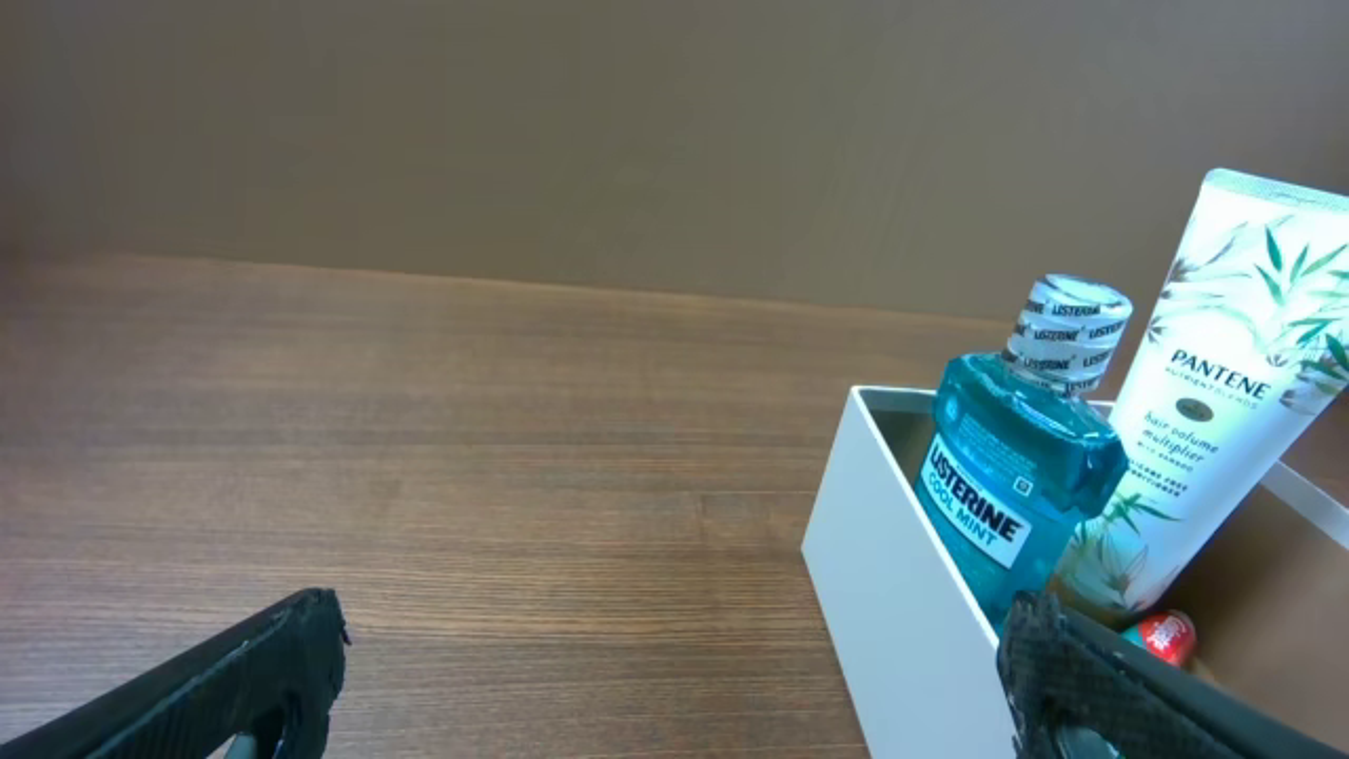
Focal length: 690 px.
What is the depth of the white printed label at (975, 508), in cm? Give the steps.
Real span ≈ 5.2 cm
Edge pixels: (925, 460), (1018, 551)
Span in pixels = √((1018 - 925)² + (551 - 460)²) = 130 px
Depth = focal length · real span / span in pixels = 690 · 5.2 / 130 = 27.6 cm
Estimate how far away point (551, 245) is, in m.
0.594
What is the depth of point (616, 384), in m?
0.480
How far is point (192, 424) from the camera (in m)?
0.387
